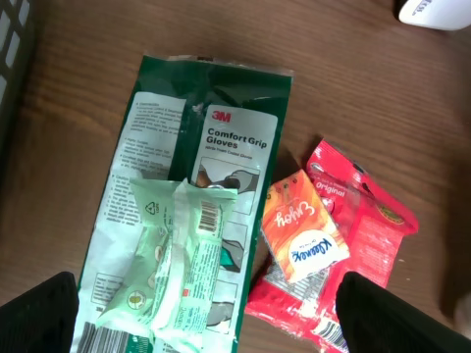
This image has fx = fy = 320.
lateral gap to the white barcode scanner at pixel (449, 15):
right by 10 in
required lateral move for the light green packet at pixel (159, 307):
left
tool tip to the light green packet at pixel (159, 307) along axis:
3 in
